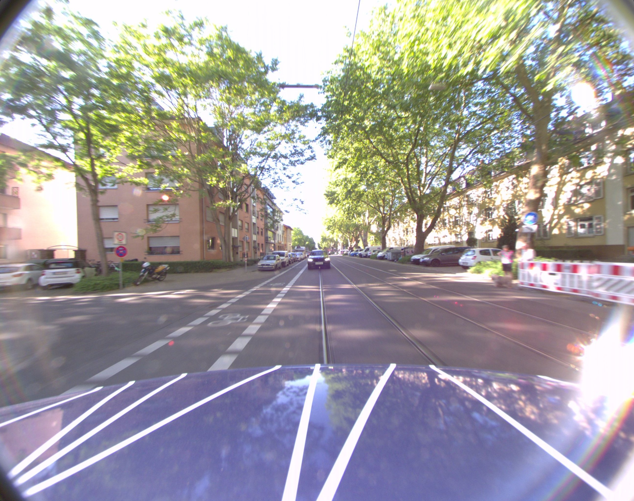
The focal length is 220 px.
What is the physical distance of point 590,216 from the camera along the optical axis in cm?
1864

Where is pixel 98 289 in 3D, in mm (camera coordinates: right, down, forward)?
(-10442, 1714, 10561)

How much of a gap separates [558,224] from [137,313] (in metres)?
32.0

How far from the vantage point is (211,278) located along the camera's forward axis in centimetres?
1481

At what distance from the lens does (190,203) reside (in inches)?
778

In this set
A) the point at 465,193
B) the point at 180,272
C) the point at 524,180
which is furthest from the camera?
the point at 465,193

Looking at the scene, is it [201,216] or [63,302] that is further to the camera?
[201,216]

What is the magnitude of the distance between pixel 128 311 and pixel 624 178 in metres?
30.8

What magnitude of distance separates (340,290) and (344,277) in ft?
15.0

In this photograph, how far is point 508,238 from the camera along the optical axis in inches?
900

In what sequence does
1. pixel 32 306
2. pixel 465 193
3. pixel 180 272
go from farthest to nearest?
pixel 465 193, pixel 180 272, pixel 32 306

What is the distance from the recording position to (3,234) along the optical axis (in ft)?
63.3

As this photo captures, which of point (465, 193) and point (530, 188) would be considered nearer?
point (530, 188)

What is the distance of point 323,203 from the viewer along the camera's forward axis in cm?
6353

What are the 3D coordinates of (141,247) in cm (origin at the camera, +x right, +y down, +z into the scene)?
(-1579, -45, 1984)

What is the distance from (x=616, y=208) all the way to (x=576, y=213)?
2.75 metres

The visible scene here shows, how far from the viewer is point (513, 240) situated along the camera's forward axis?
22625 millimetres

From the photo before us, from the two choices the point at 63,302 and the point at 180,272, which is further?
the point at 180,272

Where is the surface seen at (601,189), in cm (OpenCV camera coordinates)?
(2264, -503, 1780)

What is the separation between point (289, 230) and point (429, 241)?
153ft

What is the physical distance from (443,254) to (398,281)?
9.96 meters

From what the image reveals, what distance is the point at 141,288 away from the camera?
12025 mm

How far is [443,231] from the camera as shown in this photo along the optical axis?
134 ft
